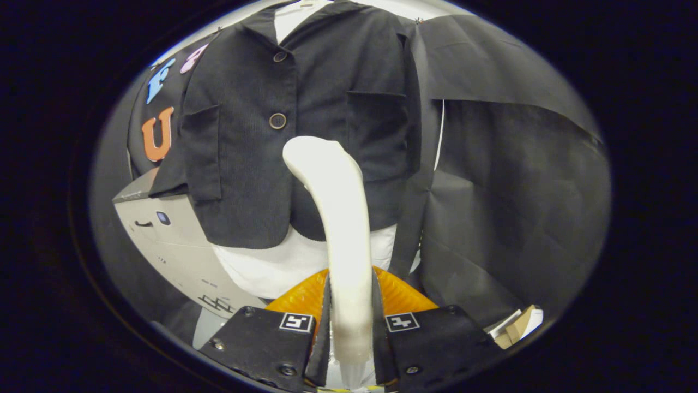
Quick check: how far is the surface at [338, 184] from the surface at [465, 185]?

Straight line: 62.1 centimeters.

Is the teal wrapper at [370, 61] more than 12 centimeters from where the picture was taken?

I don't see any teal wrapper in this image.

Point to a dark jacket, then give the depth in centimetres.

[251, 156], 15.8 centimeters

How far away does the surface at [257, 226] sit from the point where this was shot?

It's 18.2 centimeters away.

